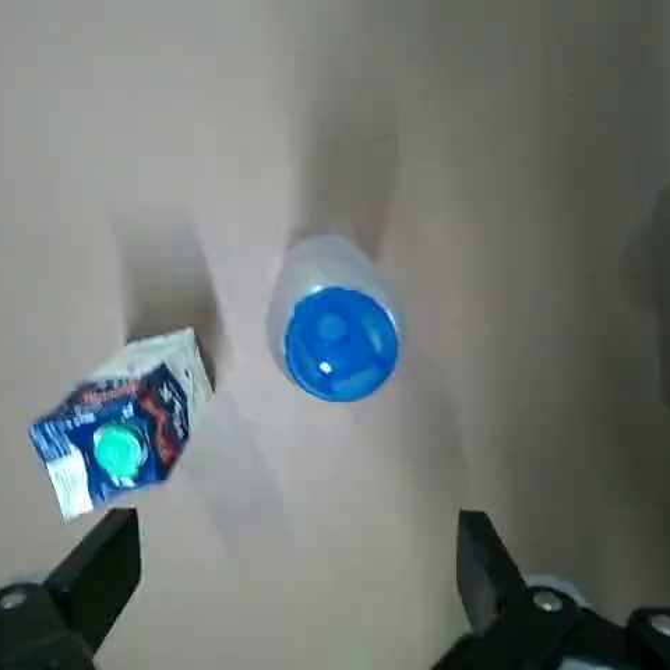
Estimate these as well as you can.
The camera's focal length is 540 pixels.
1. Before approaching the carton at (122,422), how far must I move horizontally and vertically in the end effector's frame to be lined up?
In gripper coordinates, pointing the fingers straight at the carton at (122,422) calls for a shift of 13.5 cm to the left and 2.9 cm down.
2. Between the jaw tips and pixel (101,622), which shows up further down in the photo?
In the photo, pixel (101,622) appears further down.
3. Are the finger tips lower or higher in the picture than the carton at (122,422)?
In the picture, the finger tips appear lower than the carton at (122,422).
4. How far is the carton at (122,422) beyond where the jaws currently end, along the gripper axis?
For the fingertips to be even with the carton at (122,422), the arm must advance 20.2 cm.
